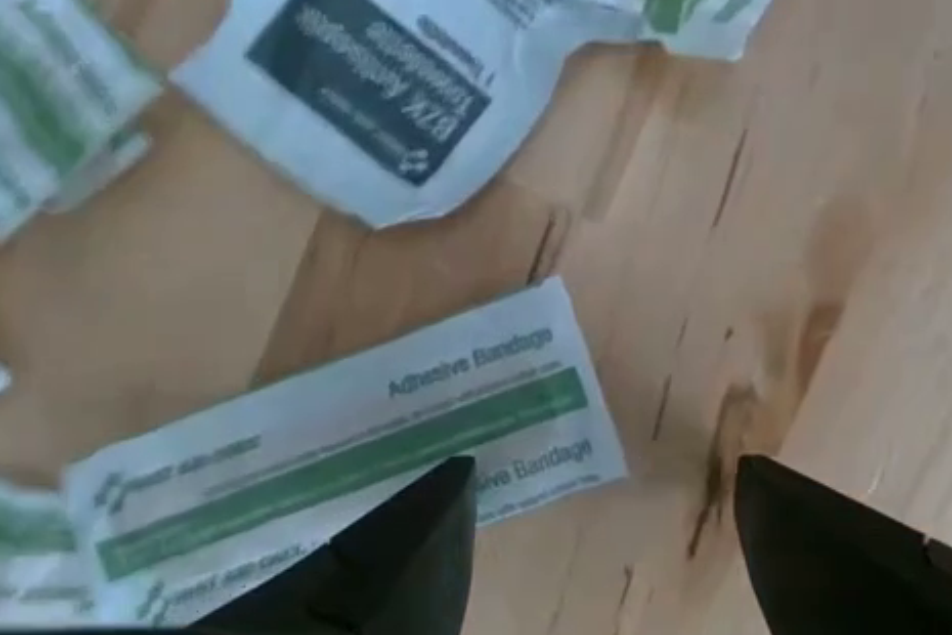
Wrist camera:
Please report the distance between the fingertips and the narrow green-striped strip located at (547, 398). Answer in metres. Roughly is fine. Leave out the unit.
0.02
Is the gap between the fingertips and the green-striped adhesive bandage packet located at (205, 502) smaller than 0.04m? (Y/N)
N
